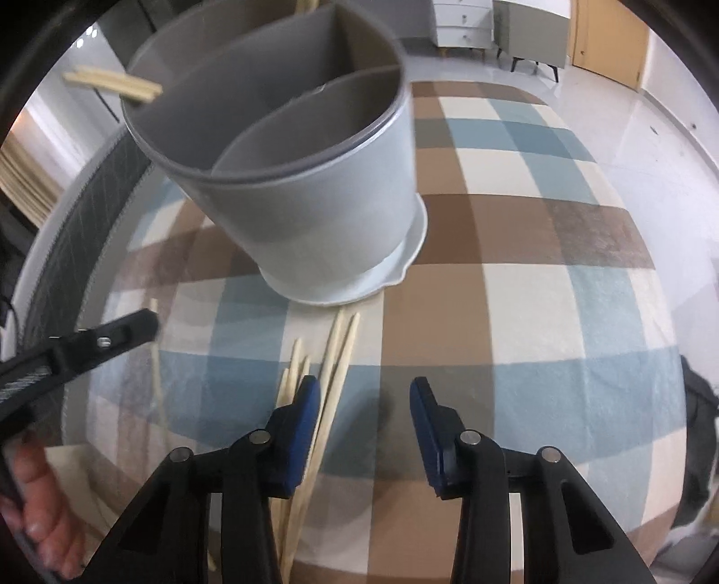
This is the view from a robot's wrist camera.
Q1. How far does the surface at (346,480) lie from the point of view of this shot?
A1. Close to 12.9 centimetres.

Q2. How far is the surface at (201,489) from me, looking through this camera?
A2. About 6.1 centimetres from the camera.

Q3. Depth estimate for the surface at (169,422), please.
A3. Somewhere near 16.1 centimetres.

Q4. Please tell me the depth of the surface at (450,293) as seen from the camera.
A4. Maybe 15.9 centimetres.

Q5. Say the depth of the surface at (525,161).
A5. About 19.2 centimetres from the camera.

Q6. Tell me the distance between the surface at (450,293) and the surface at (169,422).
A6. roughly 22.4 centimetres

